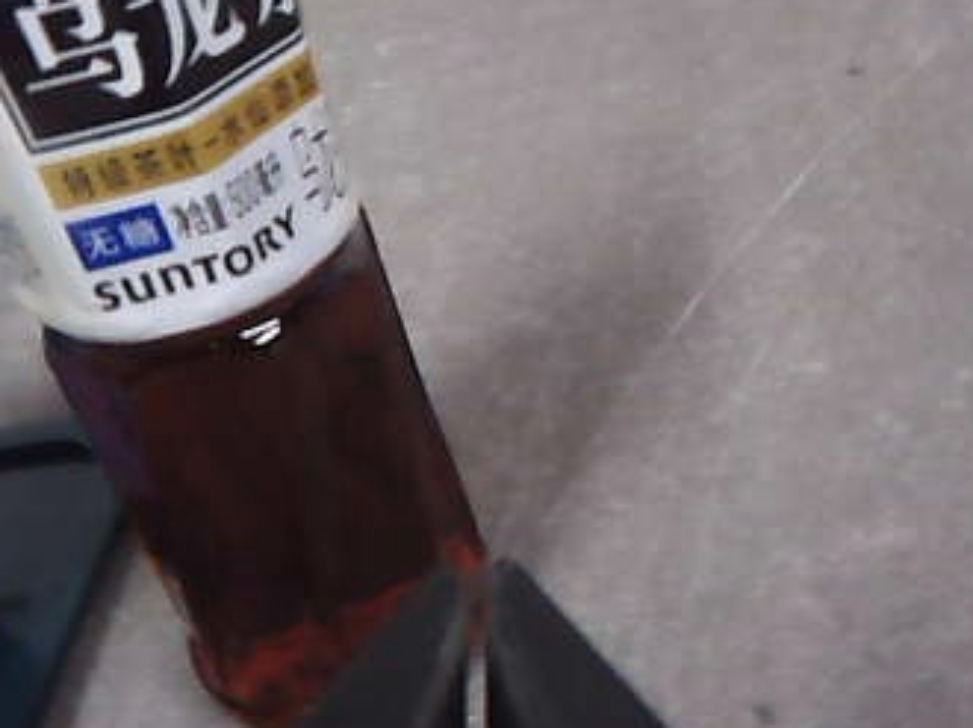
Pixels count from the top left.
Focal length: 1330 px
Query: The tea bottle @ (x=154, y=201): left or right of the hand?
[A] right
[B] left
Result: B
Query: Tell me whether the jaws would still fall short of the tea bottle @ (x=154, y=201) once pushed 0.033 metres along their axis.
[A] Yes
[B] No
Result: A
